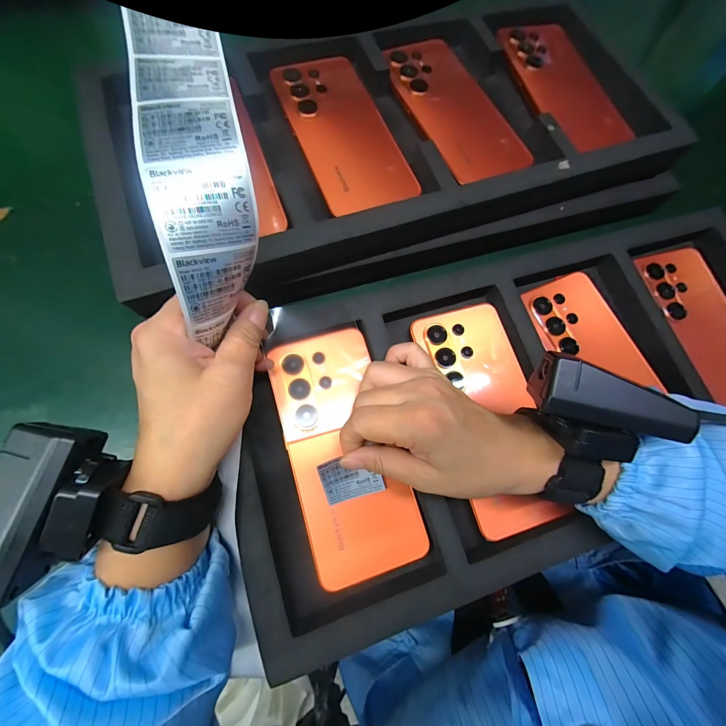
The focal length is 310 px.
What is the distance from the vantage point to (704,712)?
0.142 meters

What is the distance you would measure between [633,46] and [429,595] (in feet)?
6.308

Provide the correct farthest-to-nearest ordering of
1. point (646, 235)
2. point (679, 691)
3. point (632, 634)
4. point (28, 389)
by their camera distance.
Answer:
point (646, 235) > point (28, 389) > point (632, 634) > point (679, 691)

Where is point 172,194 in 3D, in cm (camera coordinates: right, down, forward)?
(-8.2, -7.2, 13.2)

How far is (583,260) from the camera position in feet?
0.911

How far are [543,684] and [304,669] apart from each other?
126mm

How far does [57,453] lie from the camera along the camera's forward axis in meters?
0.135

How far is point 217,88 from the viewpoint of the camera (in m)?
0.149

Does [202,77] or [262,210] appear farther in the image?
[262,210]

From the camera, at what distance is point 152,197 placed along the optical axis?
0.427ft

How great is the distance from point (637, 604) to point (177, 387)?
29.9 cm

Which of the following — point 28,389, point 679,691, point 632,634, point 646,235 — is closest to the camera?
point 679,691

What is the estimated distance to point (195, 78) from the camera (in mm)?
151

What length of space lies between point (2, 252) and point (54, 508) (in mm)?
274

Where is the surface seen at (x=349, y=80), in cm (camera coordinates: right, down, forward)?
(-1.2, -25.4, 27.8)

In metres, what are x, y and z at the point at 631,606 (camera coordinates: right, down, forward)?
(0.167, 0.151, 0.192)

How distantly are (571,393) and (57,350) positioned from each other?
1.220 ft

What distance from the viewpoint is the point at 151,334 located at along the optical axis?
15.3 centimetres

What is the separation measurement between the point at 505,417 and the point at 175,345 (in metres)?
0.196

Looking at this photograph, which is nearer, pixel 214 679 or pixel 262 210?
pixel 214 679

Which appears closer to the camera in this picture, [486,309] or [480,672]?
[480,672]

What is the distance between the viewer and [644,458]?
168 mm

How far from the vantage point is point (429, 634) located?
287 mm
